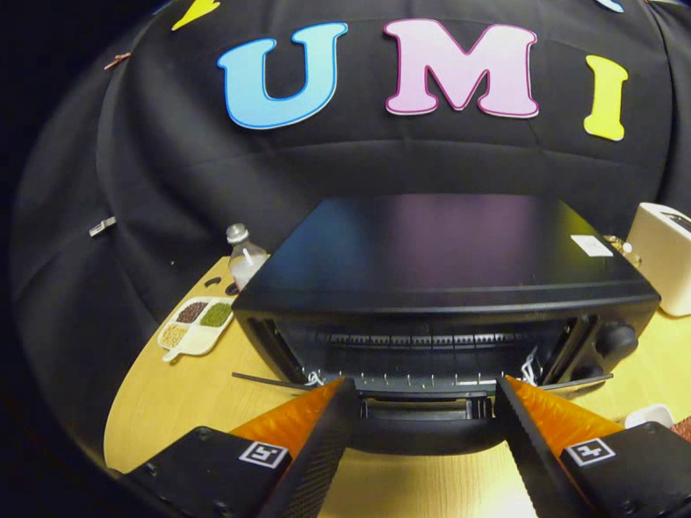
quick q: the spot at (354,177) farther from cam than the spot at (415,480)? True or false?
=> true
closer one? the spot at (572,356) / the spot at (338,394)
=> the spot at (338,394)
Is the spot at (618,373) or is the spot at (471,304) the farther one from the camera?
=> the spot at (618,373)
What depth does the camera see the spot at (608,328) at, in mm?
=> around 139 mm
